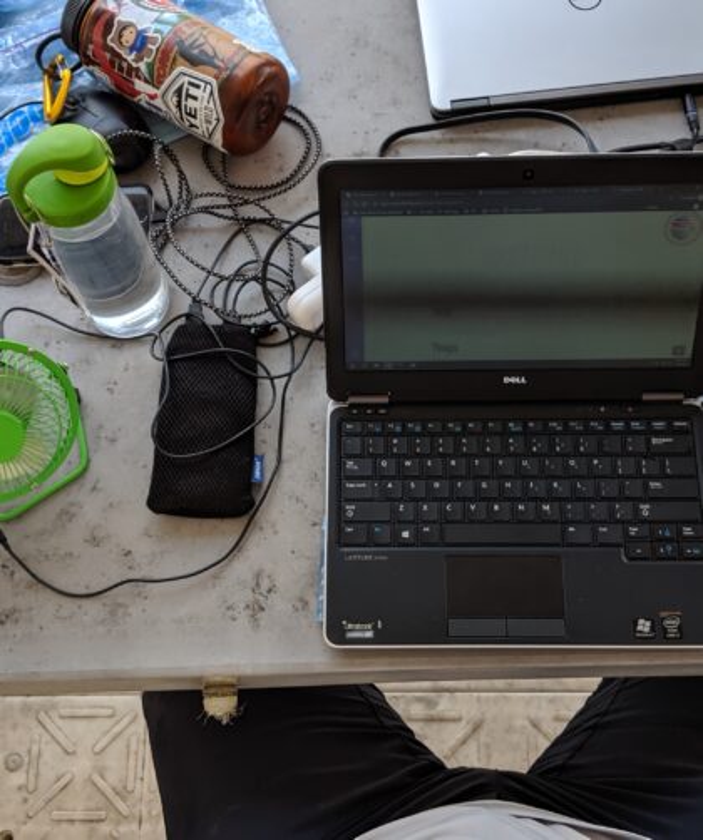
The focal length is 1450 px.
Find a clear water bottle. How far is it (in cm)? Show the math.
Position in the image: (91, 228)
Edges: (39, 134), (146, 332)
Size in the image = sqrt((146 - 39)^2 + (332 - 134)^2) = 225 px
Actual size: about 18.6 cm
Distance from the camera = focal length * actual size / size in the image = 1450 * 18.6 / 225 = 119.9 cm
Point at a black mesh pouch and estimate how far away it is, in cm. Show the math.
Position in the image: (205, 424)
Edges: (196, 516), (215, 327)
Size in the image = sqrt((215 - 196)^2 + (516 - 327)^2) = 190 px
Actual size: about 16.2 cm
Distance from the camera = focal length * actual size / size in the image = 1450 * 16.2 / 190 = 123.6 cm
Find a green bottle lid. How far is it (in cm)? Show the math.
Position in the image: (62, 176)
Edges: (14, 203), (111, 151)
Size in the image = sqrt((111 - 14)^2 + (203 - 151)^2) = 110 px
Actual size: about 8.7 cm
Distance from the camera = focal length * actual size / size in the image = 1450 * 8.7 / 110 = 114.7 cm
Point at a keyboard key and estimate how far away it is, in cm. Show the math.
Position in the image: (502, 534)
Edges: (444, 534), (559, 534)
Size in the image = 559 - 444 = 115 px
Actual size: about 9.3 cm
Distance from the camera = focal length * actual size / size in the image = 1450 * 9.3 / 115 = 117.3 cm
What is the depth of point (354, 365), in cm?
119.3
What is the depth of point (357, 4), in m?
1.432
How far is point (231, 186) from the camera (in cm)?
135.1
